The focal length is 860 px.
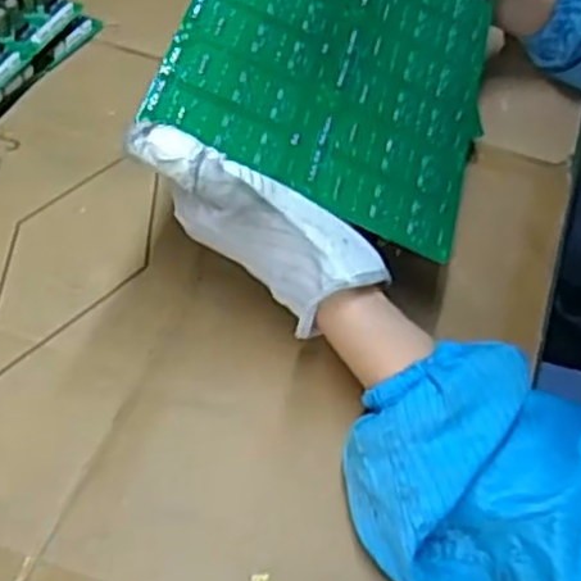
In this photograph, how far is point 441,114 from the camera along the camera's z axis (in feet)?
1.612

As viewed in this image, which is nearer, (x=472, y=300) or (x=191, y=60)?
(x=191, y=60)

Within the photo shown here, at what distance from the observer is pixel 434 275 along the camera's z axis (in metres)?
0.530

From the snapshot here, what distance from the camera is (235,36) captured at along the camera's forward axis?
1.511 feet

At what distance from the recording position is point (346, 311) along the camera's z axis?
42.8 cm

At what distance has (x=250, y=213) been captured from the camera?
0.414 m

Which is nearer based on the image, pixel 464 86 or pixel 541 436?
pixel 541 436

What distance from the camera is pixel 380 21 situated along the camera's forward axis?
0.504 metres

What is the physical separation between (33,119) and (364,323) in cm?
30.7

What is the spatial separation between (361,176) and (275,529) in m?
0.183

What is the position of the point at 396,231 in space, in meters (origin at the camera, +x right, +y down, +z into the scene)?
(0.055, -0.031, 0.447)

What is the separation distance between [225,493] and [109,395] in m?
0.084

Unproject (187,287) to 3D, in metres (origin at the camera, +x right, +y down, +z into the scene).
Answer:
(-0.061, -0.002, 0.514)

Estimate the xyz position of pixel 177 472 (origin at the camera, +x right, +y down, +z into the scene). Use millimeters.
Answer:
(-58, 92, 444)

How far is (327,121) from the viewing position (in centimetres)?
45.9

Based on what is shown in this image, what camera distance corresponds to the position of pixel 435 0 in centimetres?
53.0

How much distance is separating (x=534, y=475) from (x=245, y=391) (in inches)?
6.18

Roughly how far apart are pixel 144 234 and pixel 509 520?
0.894 ft

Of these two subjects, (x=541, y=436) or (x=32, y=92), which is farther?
(x=32, y=92)

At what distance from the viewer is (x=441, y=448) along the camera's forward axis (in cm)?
38.6

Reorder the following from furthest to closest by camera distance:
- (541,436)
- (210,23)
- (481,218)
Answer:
(481,218)
(210,23)
(541,436)

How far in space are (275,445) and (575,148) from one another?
0.321 m

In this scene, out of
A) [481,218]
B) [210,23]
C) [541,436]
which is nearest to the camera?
[541,436]
